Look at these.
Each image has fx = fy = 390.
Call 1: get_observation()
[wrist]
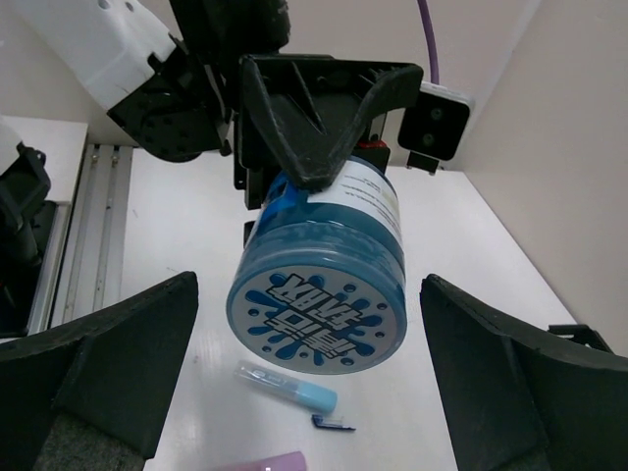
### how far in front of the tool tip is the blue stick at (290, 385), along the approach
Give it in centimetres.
Roughly 6.3 centimeters.

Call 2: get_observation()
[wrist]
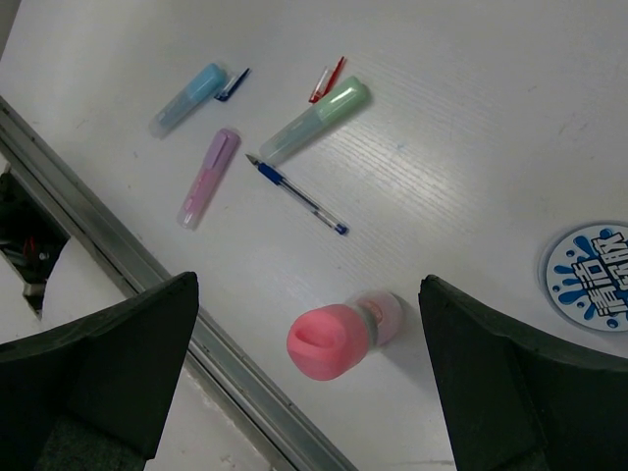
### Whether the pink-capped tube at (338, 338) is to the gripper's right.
Yes.

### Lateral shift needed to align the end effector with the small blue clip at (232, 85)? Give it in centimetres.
Left 9.3 centimeters.

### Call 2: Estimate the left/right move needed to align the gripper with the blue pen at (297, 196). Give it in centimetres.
Left 2.0 centimeters.

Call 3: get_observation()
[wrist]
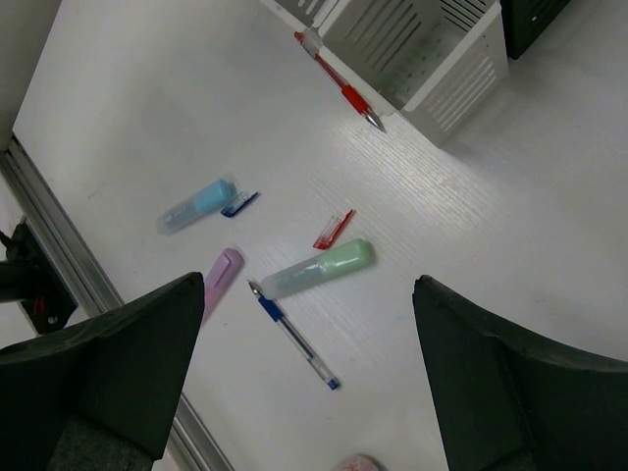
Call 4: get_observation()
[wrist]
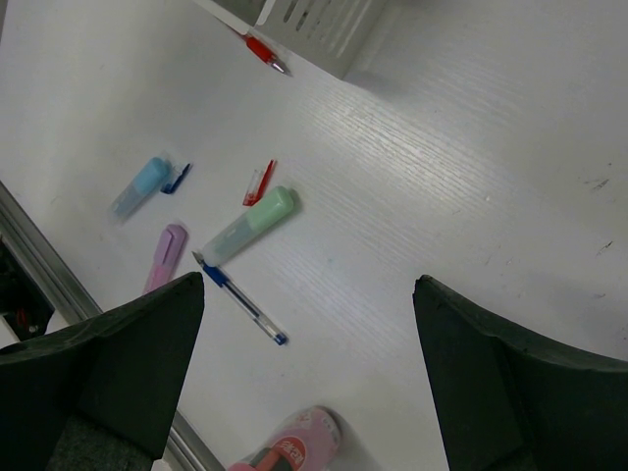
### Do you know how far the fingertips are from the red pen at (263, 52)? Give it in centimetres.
Roughly 26.1 centimeters.

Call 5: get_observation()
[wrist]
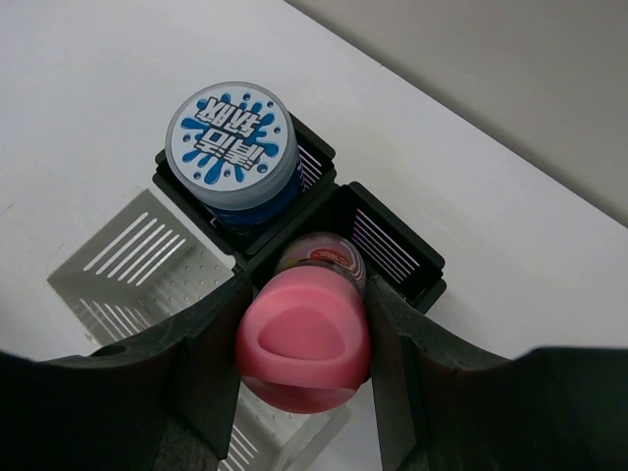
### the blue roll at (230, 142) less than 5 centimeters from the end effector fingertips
No.

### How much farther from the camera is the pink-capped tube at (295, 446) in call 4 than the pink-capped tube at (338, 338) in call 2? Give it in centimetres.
5.8 centimeters.

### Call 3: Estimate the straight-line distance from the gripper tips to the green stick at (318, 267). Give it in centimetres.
Roughly 19.7 centimeters.

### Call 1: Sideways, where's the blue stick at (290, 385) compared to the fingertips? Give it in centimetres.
Left 3.1 centimeters.

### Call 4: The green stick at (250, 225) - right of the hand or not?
No.

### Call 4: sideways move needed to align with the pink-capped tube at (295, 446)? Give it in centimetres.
Left 1.4 centimeters.

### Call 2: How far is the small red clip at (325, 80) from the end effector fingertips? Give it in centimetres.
Roughly 27.0 centimeters.

